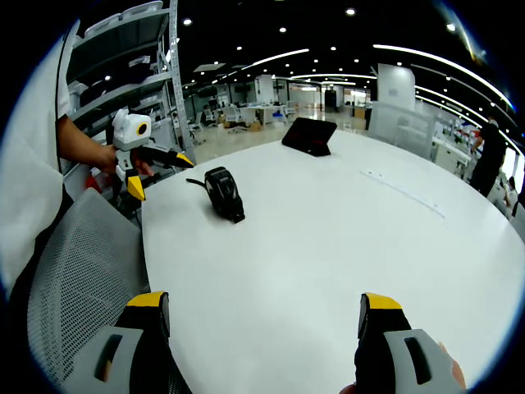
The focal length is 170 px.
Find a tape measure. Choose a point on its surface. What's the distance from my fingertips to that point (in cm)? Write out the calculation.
Where the fingertips would meet: pixel (270, 287), depth ≈ 12.5 cm
Tape measure: pixel (225, 193), depth ≈ 30.8 cm
Forward = object depth − fingertip depth = 30.8 − 12.5 = 18.3 cm
Right of the fingertips ≈ -7.5 cm
Down from the fingertips ≈ -8.9 cm
Total distance = √(forward² + right² + down²) = √(18.3² + (-7.5)² + (-8.9)²) = 21.7 cm
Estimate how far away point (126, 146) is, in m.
0.236
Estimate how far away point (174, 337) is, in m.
0.146
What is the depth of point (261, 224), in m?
0.307
